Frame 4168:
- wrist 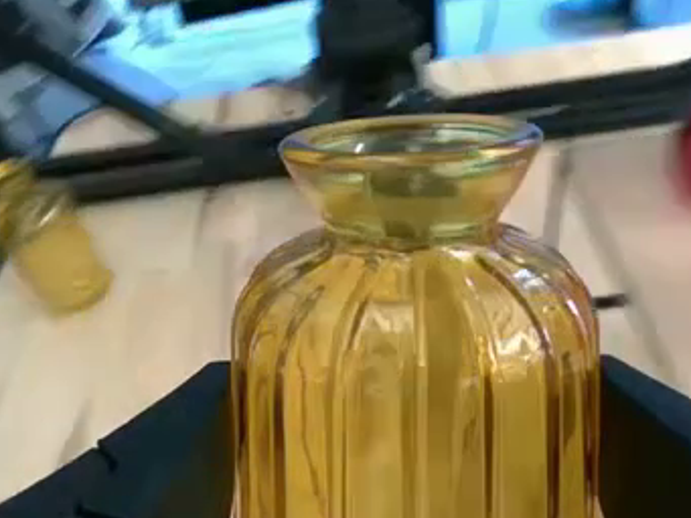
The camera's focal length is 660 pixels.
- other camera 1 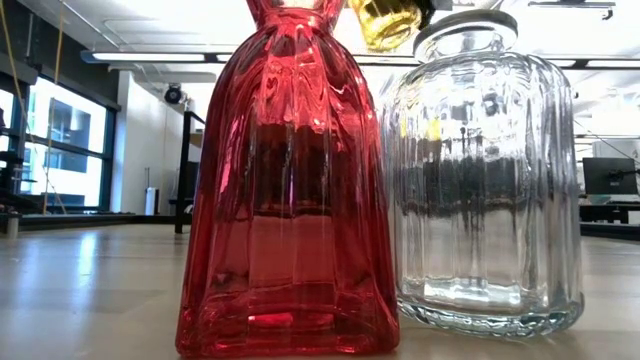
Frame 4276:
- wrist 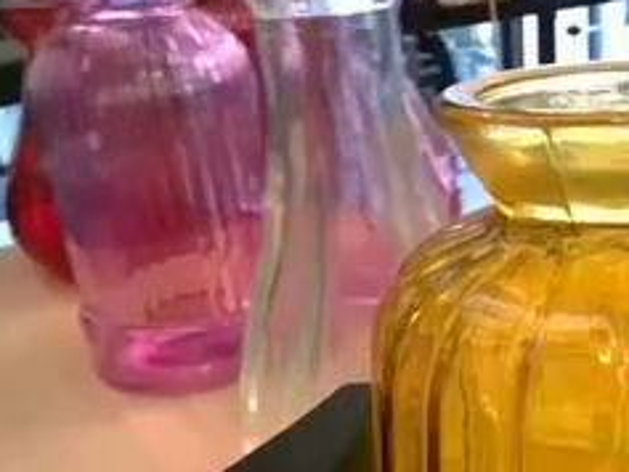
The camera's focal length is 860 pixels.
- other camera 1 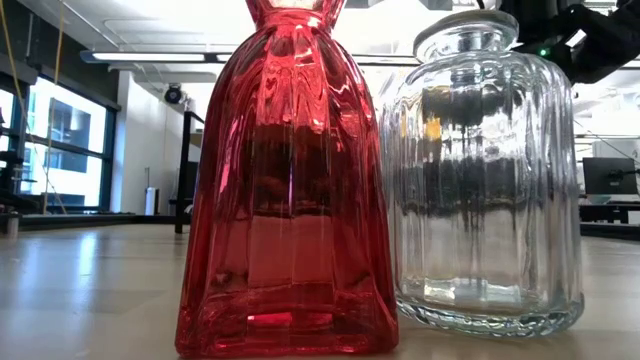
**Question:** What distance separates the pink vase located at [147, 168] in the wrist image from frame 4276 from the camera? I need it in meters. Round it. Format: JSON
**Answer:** {"answer_m": 0.25}

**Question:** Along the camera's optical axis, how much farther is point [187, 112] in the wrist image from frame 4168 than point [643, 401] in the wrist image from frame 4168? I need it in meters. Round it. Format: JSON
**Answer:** {"answer_m": 0.68}

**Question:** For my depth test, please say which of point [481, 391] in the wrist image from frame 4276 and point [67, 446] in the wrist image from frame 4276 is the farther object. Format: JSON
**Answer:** {"answer": "point [67, 446] in the wrist image from frame 4276"}

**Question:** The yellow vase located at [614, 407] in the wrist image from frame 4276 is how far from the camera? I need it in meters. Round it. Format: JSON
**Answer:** {"answer_m": 0.07}

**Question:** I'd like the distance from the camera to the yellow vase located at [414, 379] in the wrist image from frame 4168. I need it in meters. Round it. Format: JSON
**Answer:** {"answer_m": 0.08}

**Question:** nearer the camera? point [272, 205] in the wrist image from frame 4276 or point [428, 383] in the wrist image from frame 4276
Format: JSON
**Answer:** {"answer": "point [428, 383] in the wrist image from frame 4276"}

